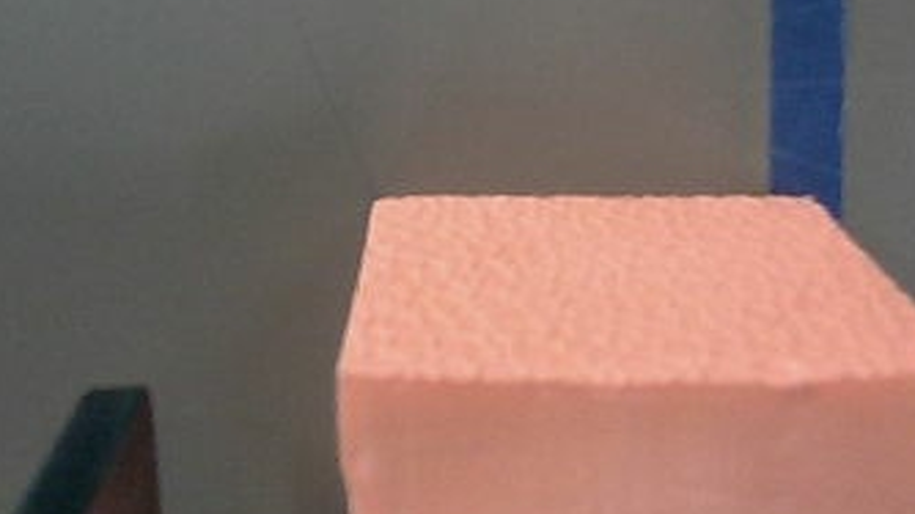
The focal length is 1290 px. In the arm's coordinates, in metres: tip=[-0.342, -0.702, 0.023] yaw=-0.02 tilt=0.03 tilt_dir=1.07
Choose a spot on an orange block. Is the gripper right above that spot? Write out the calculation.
Orange block: pixel (658, 441)
Spot straight below the gripper: (538, 417)
Offset right in the image ~ 0.009 m
Offset up in the image ~ 0.014 m
Image right, in the arm's axes = (cos(yaw), sin(yaw)) = (cos(-0.02), sin(-0.02)) = (1.000, -0.020)
Image up, in the arm's axes = (-sin(yaw), cos(yaw)) = (0.020, 1.000)
Move = offset right * image right + offset up * image up = 0.009 * (1.000, -0.020) + 0.014 * (0.020, 1.000) = (0.009, 0.014) m
New position = tip + move = (-0.342, -0.702) + (0.009, 0.014) = (-0.333, -0.688) m
Distance to move = sqrt(0.009**2 + 0.014**2) = 0.017 m
Lined up (within 0.02 m)? 0.017 < 0.02, so yes
